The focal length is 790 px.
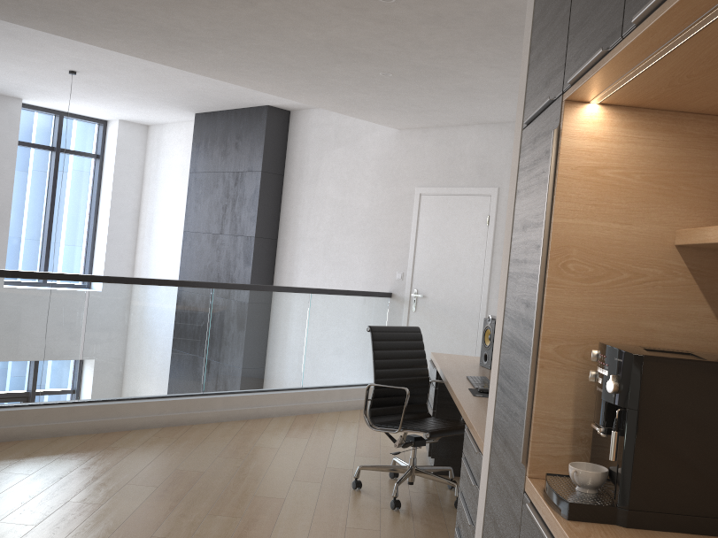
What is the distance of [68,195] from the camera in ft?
36.4

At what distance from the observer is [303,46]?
4.97m

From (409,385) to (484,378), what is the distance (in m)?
0.52

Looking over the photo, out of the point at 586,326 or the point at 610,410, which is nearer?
the point at 610,410

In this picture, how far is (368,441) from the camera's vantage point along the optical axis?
20.0 ft

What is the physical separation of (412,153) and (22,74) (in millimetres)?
4310

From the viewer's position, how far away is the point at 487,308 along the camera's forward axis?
267 inches

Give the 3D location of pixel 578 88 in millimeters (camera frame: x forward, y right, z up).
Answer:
(1960, 555, 456)

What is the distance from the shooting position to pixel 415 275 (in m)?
7.42

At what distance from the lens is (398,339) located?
16.2 ft

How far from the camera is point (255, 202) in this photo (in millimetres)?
8799

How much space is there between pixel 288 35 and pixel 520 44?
1.40 meters

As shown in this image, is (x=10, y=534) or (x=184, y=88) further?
(x=184, y=88)

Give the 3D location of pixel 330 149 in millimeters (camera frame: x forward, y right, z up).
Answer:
(8421, -302, 1277)

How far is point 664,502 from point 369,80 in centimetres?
446

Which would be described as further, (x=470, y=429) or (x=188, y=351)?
(x=188, y=351)

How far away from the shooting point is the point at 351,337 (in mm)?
7335

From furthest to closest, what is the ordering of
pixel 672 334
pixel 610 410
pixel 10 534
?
pixel 10 534, pixel 672 334, pixel 610 410

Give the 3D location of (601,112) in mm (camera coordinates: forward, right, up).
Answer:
(2093, 656, 422)

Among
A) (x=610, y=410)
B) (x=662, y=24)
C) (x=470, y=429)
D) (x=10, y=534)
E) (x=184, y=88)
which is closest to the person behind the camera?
(x=662, y=24)

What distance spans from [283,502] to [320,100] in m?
3.53

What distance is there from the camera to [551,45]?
235 cm

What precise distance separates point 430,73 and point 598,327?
139 inches
